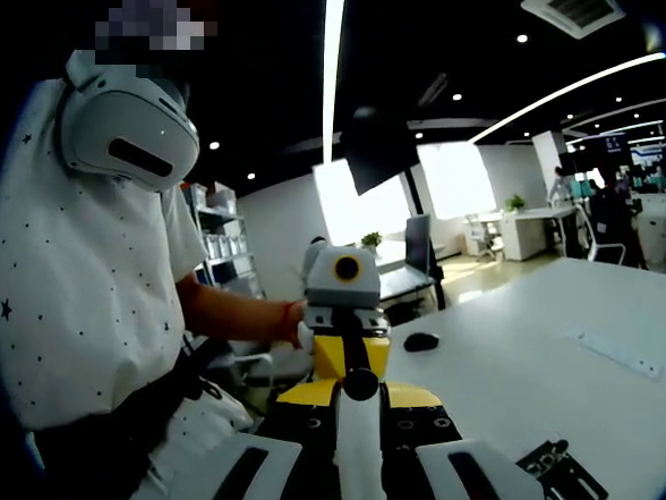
1. Please compute the straight-line distance between the surface at (x=401, y=219) and the surface at (x=521, y=217). Answer in metres. Number only.
2.20
2. The surface at (x=496, y=296) and the surface at (x=401, y=219): how much farther off is the second one in metres? Number only.
3.65
3. Can you tell me which is farther away, the surface at (x=441, y=208) or the surface at (x=521, y=217)?
surface at (x=441, y=208)
